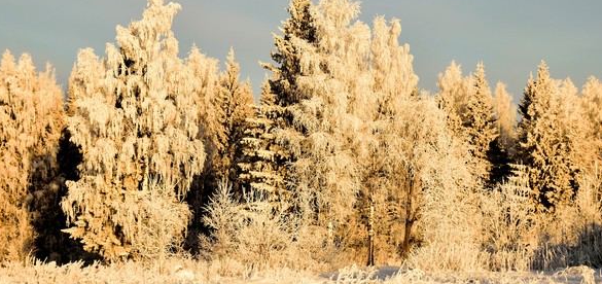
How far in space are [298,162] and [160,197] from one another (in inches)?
250

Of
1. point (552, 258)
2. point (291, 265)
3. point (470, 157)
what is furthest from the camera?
point (470, 157)

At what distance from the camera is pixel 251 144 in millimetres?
27436

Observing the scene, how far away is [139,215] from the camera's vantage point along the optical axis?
83.5 feet

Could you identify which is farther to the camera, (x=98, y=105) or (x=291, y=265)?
(x=98, y=105)

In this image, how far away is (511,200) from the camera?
61.7 ft

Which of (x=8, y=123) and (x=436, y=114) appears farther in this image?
(x=8, y=123)

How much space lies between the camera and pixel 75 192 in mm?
25188

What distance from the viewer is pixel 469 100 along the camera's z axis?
42.6 m

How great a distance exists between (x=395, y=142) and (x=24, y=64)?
78.5 ft

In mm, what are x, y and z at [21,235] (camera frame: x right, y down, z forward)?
(-16543, 5507, 33774)

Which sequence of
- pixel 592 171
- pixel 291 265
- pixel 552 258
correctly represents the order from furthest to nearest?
pixel 592 171 → pixel 291 265 → pixel 552 258

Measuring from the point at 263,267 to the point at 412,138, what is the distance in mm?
13919

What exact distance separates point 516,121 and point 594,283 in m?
45.5

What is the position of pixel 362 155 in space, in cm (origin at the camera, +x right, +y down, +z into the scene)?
(297, 67, 2724)

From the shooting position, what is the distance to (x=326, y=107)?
26.1 metres

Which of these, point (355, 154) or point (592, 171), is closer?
point (355, 154)

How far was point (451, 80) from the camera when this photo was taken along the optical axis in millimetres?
48677

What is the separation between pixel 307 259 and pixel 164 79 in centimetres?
1179

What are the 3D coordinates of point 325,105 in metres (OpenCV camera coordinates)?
(1.14, -1.69, 26.23)

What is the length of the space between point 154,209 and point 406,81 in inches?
658

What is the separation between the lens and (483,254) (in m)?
11.9

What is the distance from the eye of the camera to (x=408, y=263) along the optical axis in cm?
1181
